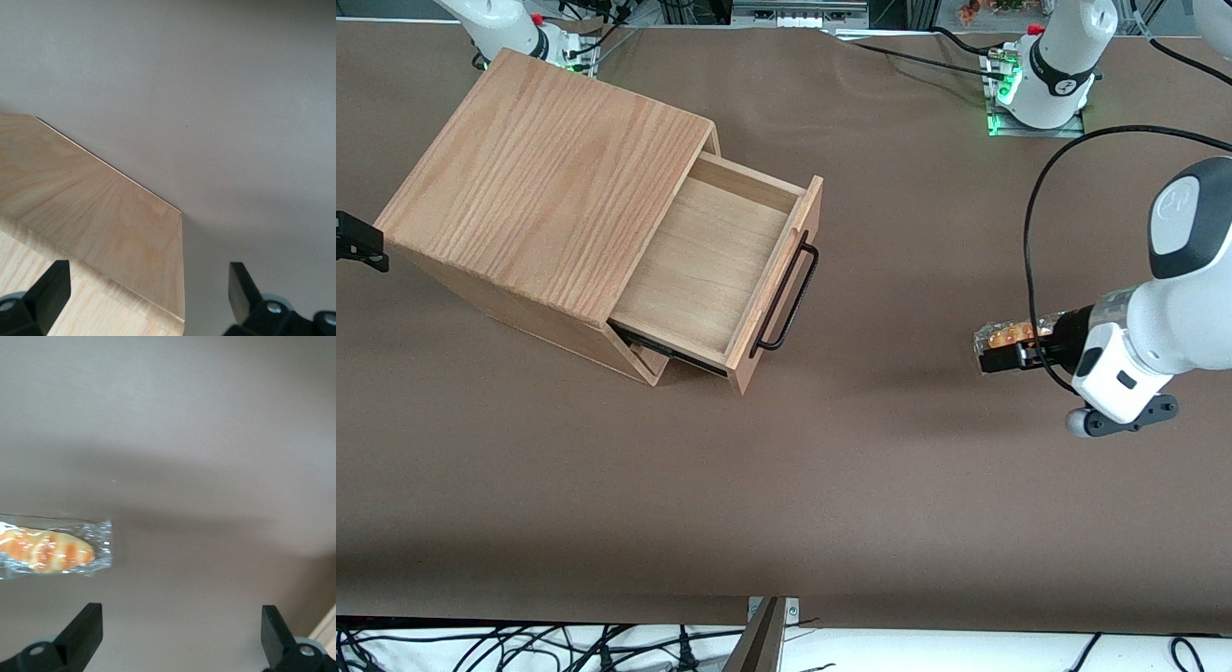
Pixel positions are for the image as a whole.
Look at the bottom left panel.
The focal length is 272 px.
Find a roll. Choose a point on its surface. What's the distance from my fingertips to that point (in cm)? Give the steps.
Where the fingertips would meet: pixel (179, 594), depth ≈ 16.3 cm
Roll: pixel (42, 549), depth ≈ 40.2 cm
Forward = object depth − fingertip depth = 40.2 − 16.3 = 23.9 cm
Right of the fingertips ≈ -22.3 cm
Down from the fingertips ≈ 0.9 cm
Straight-line distance = √(forward² + right² + down²) = √(23.9² + (-22.3)² + 0.9²) = 32.7 cm
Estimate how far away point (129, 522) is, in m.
0.452
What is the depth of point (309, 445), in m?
0.489
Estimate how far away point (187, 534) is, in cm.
48.5
